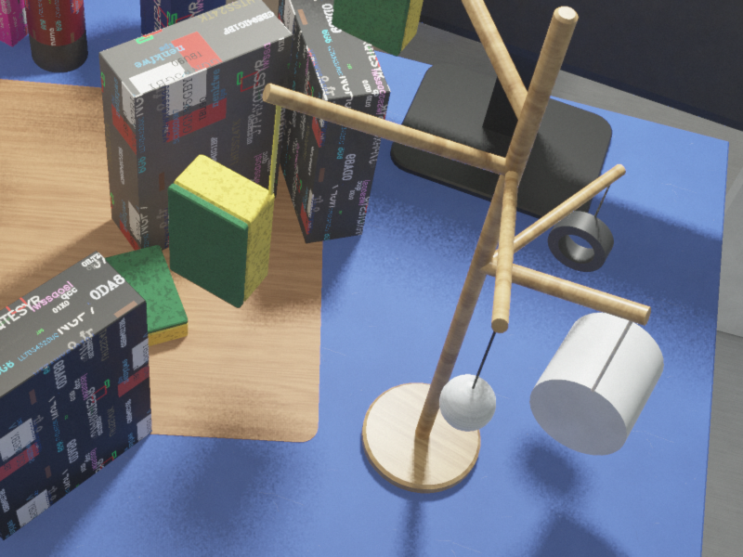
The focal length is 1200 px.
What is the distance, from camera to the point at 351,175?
3.709 feet

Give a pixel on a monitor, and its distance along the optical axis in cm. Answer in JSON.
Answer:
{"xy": [603, 49], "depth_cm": 116.3}

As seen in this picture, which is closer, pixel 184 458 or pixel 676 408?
pixel 184 458

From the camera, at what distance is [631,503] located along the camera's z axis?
3.546ft

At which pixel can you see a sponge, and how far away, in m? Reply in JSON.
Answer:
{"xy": [219, 230], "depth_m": 0.774}

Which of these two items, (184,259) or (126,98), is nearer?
(184,259)

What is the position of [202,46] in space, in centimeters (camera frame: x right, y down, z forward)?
(-14.4, -19.7, 102.3)

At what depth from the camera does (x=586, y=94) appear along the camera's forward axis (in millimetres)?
2701

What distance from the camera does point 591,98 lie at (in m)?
2.694

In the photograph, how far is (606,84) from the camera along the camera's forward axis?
3.921ft

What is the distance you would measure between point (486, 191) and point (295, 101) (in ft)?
1.897

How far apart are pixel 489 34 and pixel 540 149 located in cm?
55.5

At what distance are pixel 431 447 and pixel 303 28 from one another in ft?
1.290

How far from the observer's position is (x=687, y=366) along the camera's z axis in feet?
3.857

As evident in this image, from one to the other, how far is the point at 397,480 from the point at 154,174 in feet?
1.137

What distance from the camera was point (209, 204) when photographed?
76.6 cm

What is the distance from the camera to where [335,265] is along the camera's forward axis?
119.2 centimetres

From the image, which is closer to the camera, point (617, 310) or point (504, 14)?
point (617, 310)

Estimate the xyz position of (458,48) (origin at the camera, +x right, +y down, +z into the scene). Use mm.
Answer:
(198, -523, 2733)
